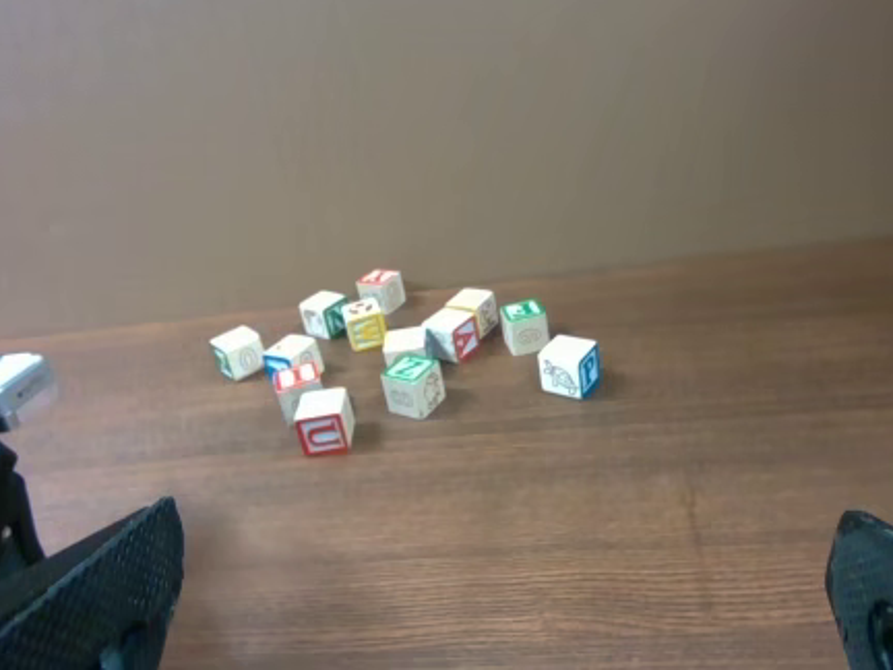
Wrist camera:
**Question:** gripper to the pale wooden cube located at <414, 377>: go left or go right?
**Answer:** Left.

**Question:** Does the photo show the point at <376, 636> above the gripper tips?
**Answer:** No.

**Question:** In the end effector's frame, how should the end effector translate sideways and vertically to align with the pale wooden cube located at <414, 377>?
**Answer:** Left: 6.3 centimeters, then down: 16.4 centimeters.

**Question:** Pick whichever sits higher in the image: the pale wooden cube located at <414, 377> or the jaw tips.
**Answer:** The pale wooden cube located at <414, 377>.

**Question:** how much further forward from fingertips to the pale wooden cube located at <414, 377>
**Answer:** 31.2 centimeters.

